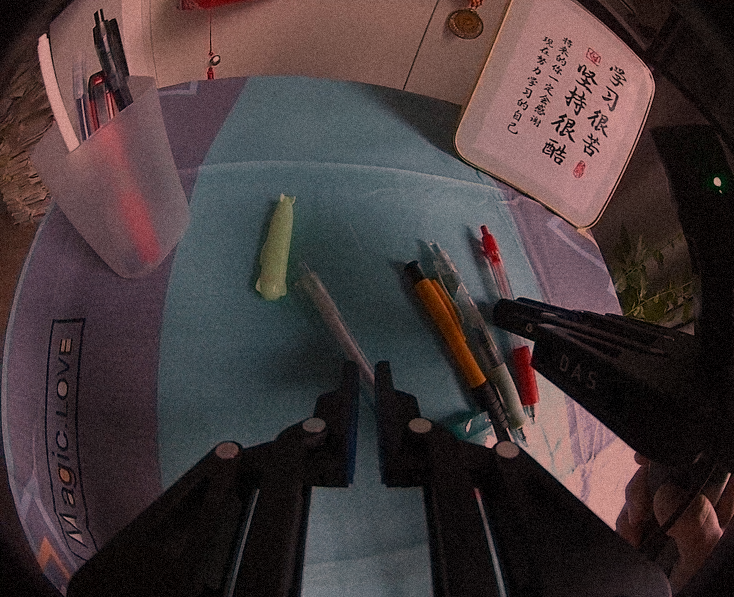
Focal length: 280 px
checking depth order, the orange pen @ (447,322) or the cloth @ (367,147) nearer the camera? The orange pen
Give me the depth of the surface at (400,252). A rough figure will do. 17cm
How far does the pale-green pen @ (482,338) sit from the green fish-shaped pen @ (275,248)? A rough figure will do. 13cm
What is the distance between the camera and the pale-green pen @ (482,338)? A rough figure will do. 15cm
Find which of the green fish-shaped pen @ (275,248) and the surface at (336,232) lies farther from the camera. The surface at (336,232)
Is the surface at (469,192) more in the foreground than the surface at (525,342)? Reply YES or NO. NO
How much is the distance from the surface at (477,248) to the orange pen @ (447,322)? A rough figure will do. 7cm
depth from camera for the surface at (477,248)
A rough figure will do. 19cm
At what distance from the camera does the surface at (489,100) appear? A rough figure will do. 19cm
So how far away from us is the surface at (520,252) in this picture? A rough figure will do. 20cm
